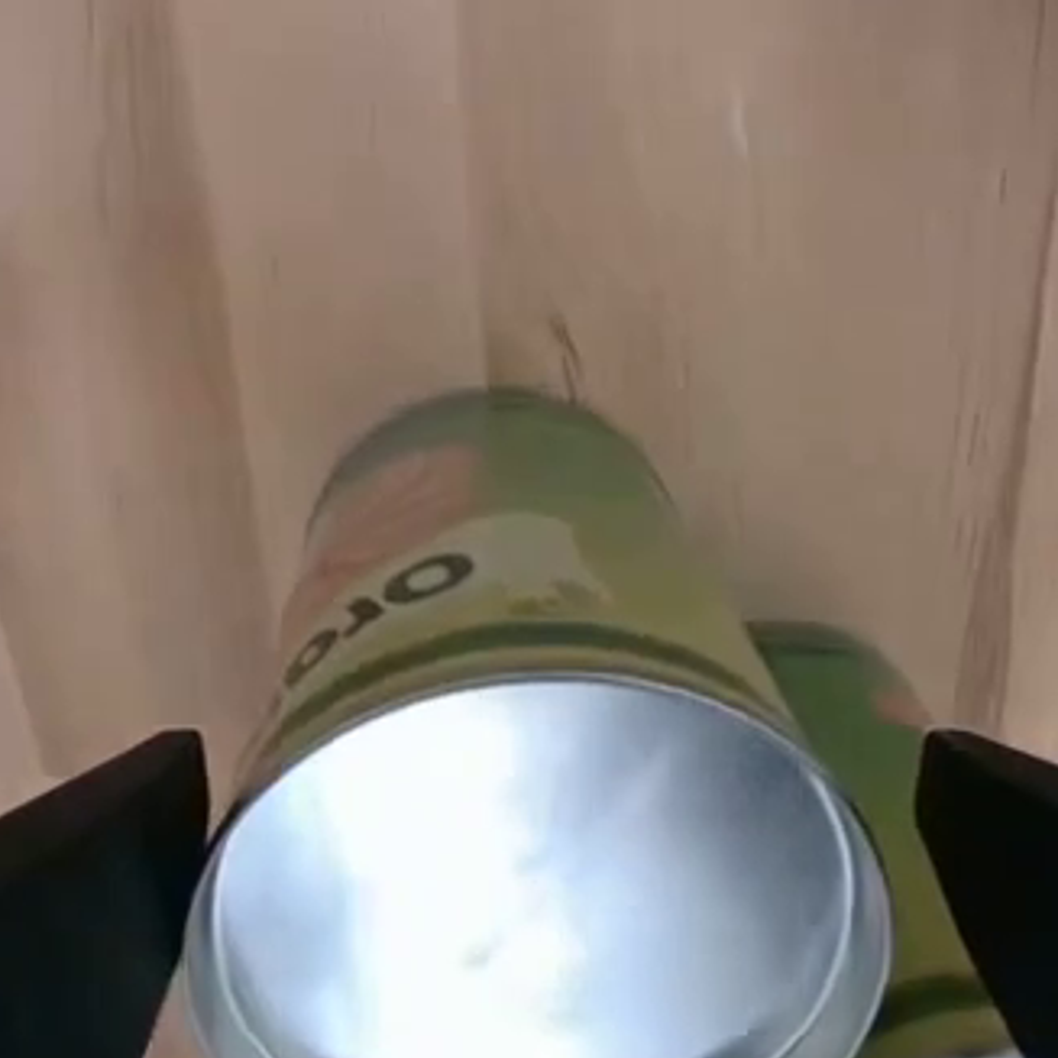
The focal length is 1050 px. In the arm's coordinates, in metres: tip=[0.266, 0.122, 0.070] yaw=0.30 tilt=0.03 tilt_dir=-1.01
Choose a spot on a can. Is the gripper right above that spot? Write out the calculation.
Can: pixel (541, 923)
Going straight down, the gripper lands at: (582, 764)
Error right in the image ≈ -0.005 m
Error up in the image ≈ -0.011 m
Image right, in the arm's axes = (cos(yaw), sin(yaw)) = (cos(0.30), sin(0.30)) = (0.955, 0.296)
Image up, in the arm's axes = (-sin(yaw), cos(yaw)) = (-0.296, 0.955)
Move = error right * image right + error up * image up = -0.005 * (0.955, 0.296) + (-0.011) * (-0.296, 0.955) = (-0.002, -0.012) m
Target = tip + move = (0.266, 0.122) + (-0.002, -0.012) = (0.264, 0.110) m
Distance to move = sqrt((-0.002)^2 + (-0.012)^2) = 0.012 m
Lined up (within 0.02 m)? 0.012 < 0.02, so yes
